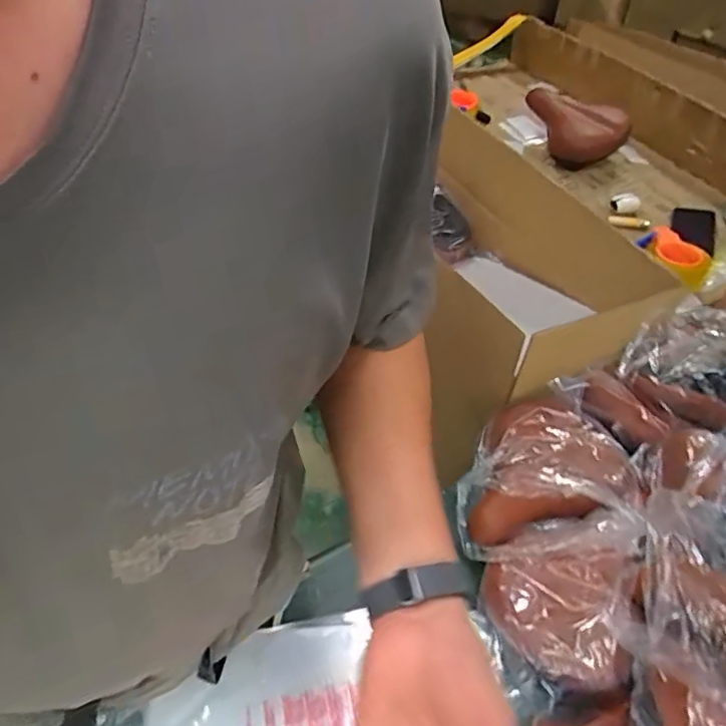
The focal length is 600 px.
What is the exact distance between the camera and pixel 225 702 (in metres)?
0.665

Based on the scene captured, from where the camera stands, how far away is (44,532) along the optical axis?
0.244m

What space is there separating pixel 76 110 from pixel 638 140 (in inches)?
59.39

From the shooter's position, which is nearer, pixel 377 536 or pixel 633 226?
pixel 377 536

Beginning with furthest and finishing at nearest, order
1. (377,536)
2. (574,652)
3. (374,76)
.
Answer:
(574,652), (377,536), (374,76)

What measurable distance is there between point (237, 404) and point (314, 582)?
55.3 centimetres

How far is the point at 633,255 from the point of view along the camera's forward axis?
949 millimetres

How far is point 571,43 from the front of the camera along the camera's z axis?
1.537 m

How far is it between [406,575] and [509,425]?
485 millimetres

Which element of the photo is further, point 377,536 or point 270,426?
point 377,536

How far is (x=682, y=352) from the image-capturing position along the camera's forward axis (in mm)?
914

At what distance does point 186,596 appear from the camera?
1.147 ft

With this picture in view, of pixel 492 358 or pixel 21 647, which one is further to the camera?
pixel 492 358

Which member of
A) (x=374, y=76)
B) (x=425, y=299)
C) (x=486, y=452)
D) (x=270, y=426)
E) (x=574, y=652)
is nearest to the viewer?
(x=374, y=76)

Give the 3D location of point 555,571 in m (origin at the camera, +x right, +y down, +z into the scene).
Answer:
(0.217, 0.235, 0.677)

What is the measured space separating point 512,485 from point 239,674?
0.389 meters

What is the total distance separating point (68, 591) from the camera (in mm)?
275

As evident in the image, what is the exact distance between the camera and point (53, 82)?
6.26 inches

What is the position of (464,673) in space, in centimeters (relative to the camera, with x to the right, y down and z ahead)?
(5.9, 18.0, 34.7)

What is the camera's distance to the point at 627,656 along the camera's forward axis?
0.633 metres

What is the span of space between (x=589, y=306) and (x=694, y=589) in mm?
600

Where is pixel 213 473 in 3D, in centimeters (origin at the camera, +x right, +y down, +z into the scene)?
(-6.7, 4.9, 26.8)

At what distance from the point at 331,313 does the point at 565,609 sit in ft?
1.754
